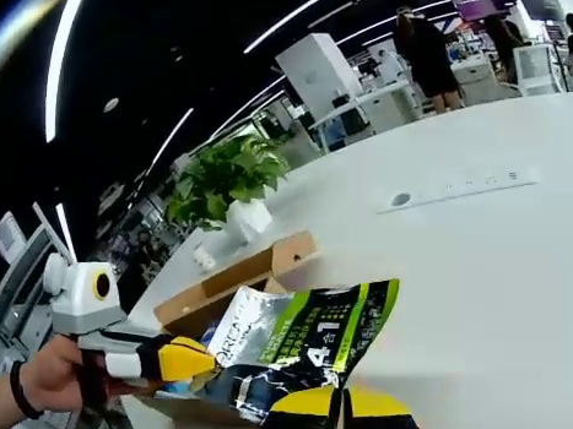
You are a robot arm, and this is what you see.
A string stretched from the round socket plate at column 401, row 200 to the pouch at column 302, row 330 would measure 36.5 cm.
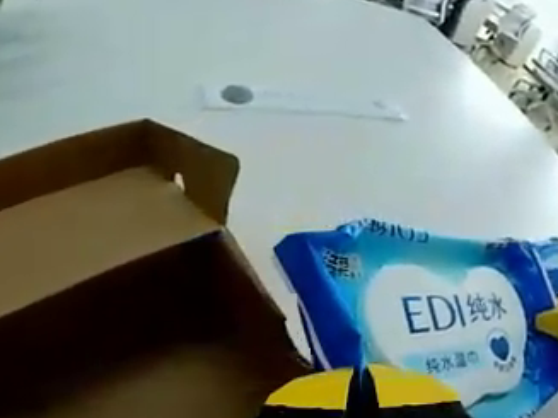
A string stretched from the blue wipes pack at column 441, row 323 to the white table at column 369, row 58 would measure 59.1 cm.
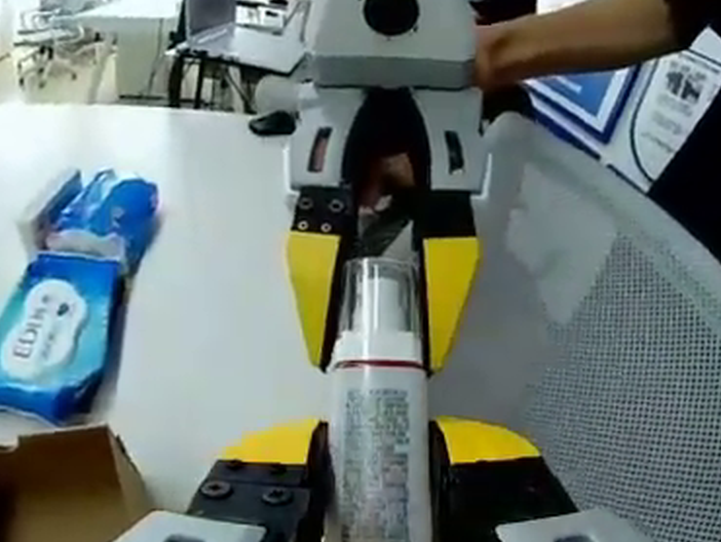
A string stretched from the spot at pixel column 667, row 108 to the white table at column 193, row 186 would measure 147.2 cm.
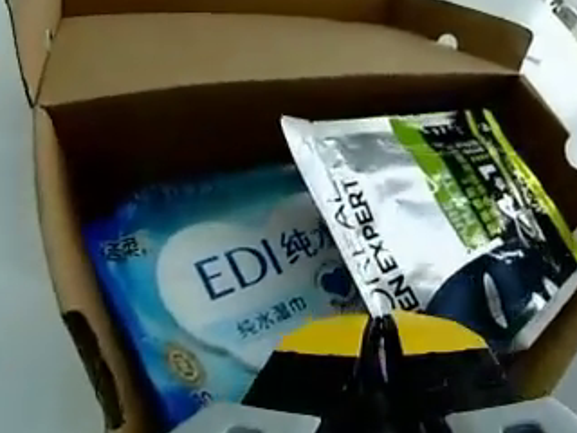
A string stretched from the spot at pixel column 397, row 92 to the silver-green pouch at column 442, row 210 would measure 6.8 cm.
